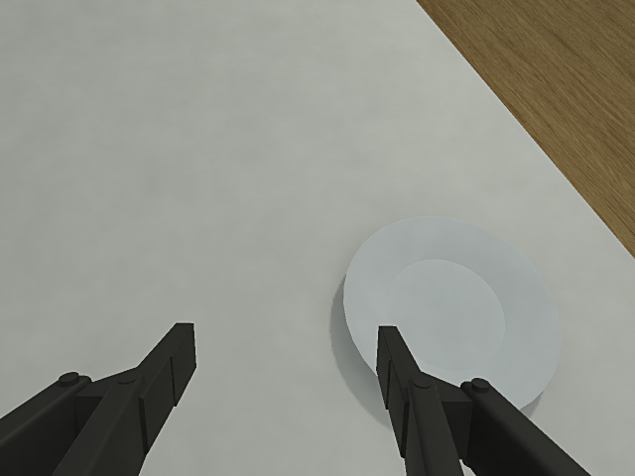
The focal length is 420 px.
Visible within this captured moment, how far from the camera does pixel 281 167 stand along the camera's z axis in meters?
0.43

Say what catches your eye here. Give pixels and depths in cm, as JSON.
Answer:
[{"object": "plate", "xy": [455, 304], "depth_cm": 35.1}]

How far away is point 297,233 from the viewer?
0.38 m

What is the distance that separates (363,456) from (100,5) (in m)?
0.62

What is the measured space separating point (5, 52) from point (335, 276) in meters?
0.47

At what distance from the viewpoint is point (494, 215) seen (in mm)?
411

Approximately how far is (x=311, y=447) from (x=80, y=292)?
216mm

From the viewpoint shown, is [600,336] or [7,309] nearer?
[7,309]

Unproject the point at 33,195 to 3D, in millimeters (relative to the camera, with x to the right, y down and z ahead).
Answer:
(-260, -39, 386)

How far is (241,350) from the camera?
0.32m

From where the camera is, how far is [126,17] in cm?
54.8

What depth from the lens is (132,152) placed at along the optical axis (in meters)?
0.42

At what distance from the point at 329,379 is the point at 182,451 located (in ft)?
0.36

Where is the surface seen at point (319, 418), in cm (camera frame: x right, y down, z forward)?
(0.2, 12.8, 29.9)

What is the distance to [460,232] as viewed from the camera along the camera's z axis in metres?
0.38

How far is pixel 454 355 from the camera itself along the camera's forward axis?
0.33 metres

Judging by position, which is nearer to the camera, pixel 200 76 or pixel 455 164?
pixel 455 164

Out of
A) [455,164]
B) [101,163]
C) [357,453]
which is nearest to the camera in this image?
[357,453]
